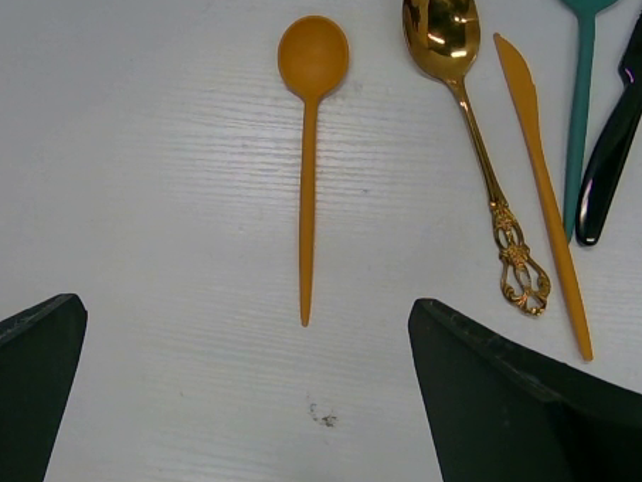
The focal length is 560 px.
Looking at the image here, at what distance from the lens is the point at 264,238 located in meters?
0.32

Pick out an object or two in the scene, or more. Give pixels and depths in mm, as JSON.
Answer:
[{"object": "orange knife", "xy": [542, 182], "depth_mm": 315}, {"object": "gold spoon", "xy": [457, 81], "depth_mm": 322}, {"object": "orange spoon", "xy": [308, 153], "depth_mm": 321}, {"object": "teal spoon", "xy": [584, 67], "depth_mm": 321}, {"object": "dark knife", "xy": [641, 81], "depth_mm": 320}]

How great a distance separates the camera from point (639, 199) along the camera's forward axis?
316 millimetres

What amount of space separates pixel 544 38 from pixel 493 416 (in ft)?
0.95

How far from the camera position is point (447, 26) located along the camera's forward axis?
310 millimetres

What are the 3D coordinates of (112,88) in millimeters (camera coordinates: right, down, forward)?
(-130, -95, 334)

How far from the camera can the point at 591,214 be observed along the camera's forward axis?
1.020ft

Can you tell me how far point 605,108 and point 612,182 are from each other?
4.3 centimetres

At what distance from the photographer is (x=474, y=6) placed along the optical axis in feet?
1.03

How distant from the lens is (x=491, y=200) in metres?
0.32

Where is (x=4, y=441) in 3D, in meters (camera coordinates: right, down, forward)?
(-0.061, 0.039, 0.101)

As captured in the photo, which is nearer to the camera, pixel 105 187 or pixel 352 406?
pixel 352 406

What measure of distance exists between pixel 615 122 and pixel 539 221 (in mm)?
68

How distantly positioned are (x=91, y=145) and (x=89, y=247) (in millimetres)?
64

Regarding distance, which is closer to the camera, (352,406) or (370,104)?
(352,406)

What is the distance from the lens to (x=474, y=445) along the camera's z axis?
0.11 metres

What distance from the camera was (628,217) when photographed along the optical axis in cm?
31.5
